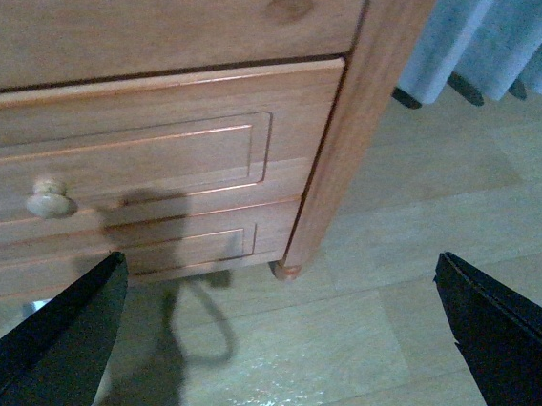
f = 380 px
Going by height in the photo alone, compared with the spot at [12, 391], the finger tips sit higher.
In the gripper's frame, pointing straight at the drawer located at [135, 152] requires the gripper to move down.
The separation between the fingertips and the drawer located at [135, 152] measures 17 cm.
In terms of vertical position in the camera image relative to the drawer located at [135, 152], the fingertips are further down.
